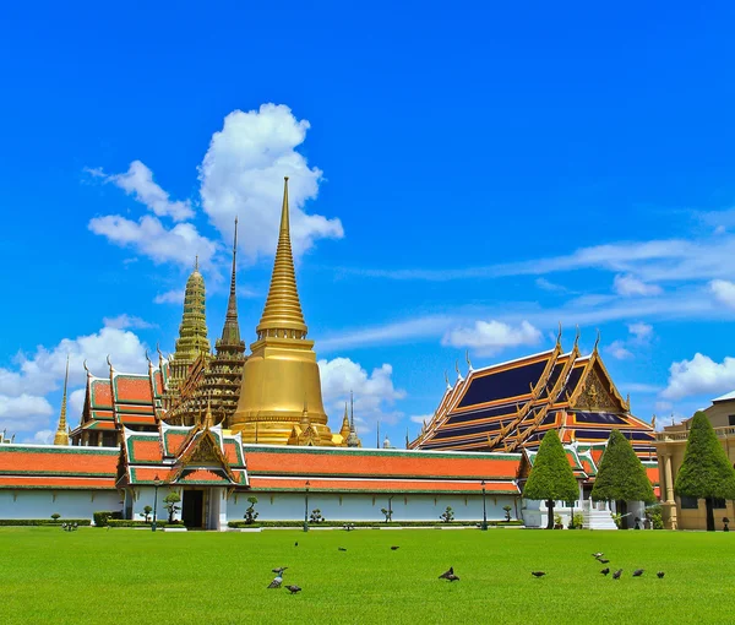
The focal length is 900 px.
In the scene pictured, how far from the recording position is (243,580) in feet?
50.7

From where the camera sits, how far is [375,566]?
18.6 metres

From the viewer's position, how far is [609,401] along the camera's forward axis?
65875 millimetres

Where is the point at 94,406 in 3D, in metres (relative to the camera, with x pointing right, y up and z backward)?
(-21.24, -7.30, -70.31)

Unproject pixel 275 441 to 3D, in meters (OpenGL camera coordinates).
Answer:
(-6.28, -8.78, -61.31)

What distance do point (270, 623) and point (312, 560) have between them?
10.2 metres

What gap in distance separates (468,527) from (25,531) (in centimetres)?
2263

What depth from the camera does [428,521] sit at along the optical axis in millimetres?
48875

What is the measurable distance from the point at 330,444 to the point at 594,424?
18.4 m

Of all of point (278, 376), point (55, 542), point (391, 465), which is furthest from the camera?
point (278, 376)

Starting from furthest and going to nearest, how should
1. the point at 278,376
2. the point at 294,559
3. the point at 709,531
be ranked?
the point at 278,376
the point at 709,531
the point at 294,559

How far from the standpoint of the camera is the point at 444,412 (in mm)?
75250

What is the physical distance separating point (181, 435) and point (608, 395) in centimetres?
3363

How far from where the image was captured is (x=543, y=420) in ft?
206

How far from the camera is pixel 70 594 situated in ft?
43.7

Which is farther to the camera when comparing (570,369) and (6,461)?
(570,369)

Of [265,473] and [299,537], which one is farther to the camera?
[265,473]

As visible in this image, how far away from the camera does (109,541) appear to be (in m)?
29.1

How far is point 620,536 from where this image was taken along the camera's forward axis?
1363 inches

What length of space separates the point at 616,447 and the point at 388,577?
31.4m

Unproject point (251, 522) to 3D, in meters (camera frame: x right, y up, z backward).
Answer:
(-5.61, -10.19, -43.75)

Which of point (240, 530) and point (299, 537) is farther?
point (240, 530)

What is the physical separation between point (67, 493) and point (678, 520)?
30.6 m
